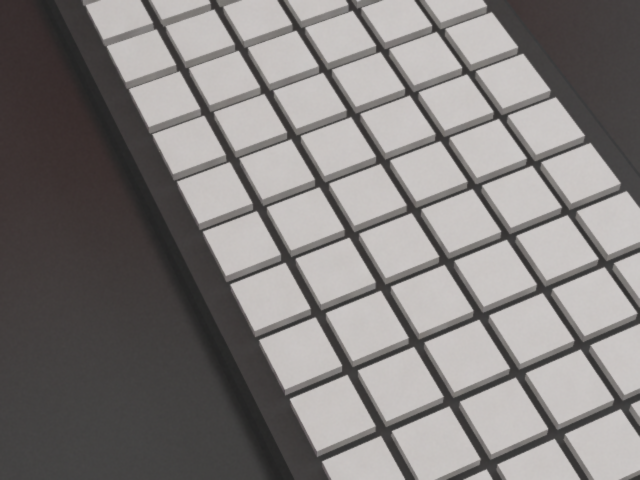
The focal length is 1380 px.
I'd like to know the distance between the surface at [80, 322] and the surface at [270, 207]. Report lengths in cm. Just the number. 6.1
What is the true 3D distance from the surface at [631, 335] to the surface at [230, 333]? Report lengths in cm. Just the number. 10.4
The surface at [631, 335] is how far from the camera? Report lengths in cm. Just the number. 35.4
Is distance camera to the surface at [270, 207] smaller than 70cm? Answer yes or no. Yes.
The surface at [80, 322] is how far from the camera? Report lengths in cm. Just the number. 37.8
